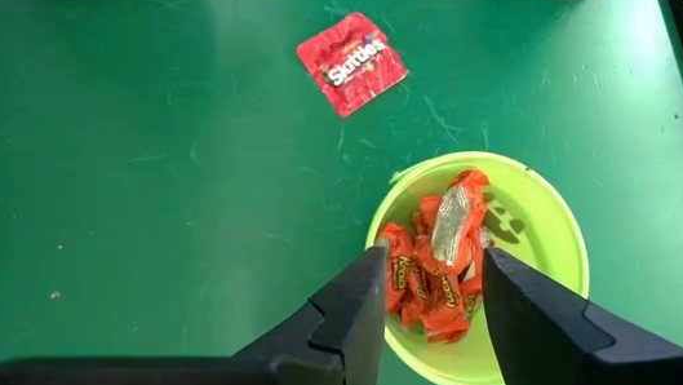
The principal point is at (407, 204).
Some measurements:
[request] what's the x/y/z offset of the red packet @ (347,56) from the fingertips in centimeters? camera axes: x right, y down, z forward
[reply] [-6.1, -14.9, 26.8]
